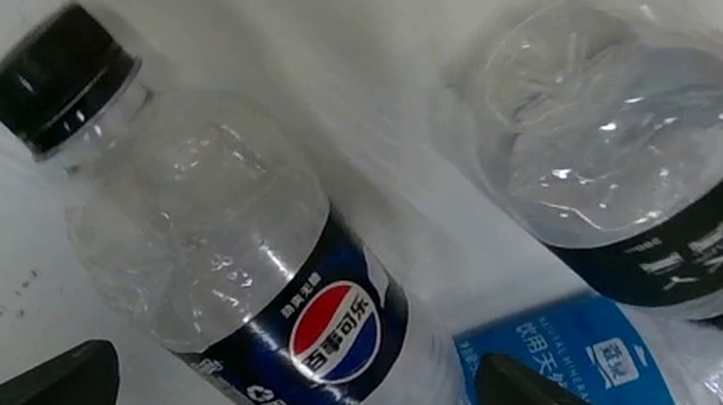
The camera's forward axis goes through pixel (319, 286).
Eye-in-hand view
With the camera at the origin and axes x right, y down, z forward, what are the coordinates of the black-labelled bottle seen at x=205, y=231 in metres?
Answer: (-0.026, -0.013, 0.150)
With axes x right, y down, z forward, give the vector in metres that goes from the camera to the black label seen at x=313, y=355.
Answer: (-0.001, 0.017, 0.162)
